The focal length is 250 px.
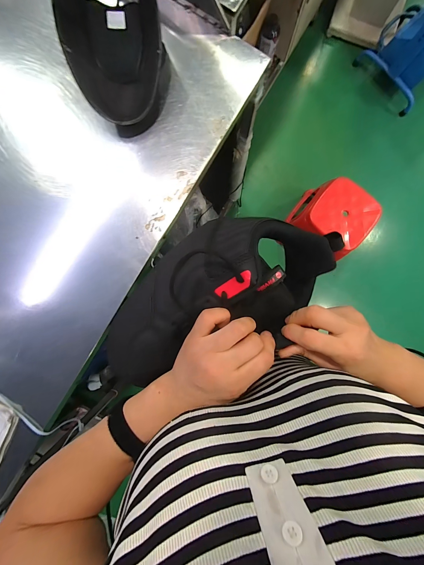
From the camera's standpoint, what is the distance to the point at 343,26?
132.9 centimetres

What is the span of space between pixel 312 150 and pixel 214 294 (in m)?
1.628

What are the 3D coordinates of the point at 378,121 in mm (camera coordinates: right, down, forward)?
(1004, -964, 1458)

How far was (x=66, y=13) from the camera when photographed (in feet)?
1.532

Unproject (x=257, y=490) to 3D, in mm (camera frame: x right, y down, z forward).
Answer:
(30, 136, 156)

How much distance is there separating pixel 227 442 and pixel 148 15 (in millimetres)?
712

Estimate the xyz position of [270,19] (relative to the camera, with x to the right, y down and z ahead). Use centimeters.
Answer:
(25.9, -113.6, 108.6)

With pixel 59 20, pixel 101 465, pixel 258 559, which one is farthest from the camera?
pixel 59 20

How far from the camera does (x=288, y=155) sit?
150.5cm

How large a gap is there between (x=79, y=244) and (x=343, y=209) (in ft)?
5.669

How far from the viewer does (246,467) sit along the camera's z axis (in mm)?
168

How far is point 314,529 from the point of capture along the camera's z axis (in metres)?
0.138

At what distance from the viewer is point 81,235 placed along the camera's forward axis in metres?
1.852

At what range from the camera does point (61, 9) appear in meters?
0.461

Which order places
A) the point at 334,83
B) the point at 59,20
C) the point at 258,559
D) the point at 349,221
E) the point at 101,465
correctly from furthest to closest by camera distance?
the point at 334,83 → the point at 349,221 → the point at 59,20 → the point at 101,465 → the point at 258,559

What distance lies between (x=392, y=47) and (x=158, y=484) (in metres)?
1.927

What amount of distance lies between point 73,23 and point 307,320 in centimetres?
65.9

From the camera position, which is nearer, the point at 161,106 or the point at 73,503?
the point at 73,503

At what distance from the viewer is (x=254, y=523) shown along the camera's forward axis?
145 millimetres

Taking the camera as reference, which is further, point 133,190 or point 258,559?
point 133,190

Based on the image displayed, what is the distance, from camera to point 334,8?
1.369 m

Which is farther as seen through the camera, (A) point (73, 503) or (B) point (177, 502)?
(A) point (73, 503)

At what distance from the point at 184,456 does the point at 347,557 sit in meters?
0.112
